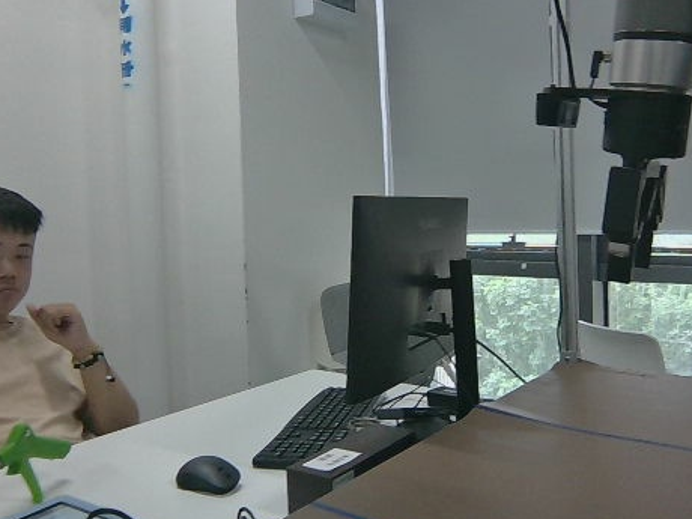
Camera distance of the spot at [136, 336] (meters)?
2.417 meters
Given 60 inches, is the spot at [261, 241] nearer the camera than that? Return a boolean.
false
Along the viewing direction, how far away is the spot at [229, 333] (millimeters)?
2330 millimeters
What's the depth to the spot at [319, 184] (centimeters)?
255.1 centimeters
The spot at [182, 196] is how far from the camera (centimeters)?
238.5 centimeters
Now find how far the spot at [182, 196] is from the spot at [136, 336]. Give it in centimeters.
49.6 centimeters
